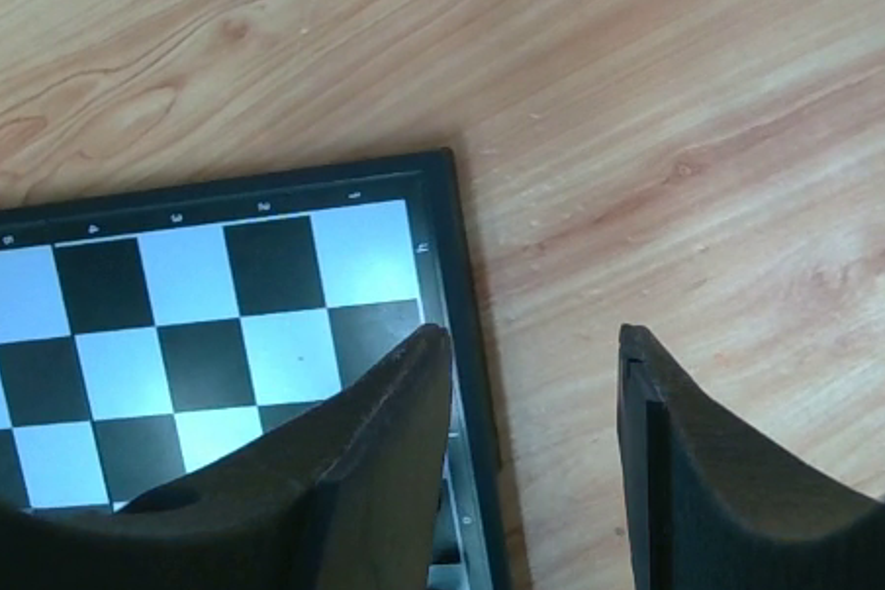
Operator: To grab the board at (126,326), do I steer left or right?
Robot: Left.
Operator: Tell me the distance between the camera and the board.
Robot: 29.1 cm.
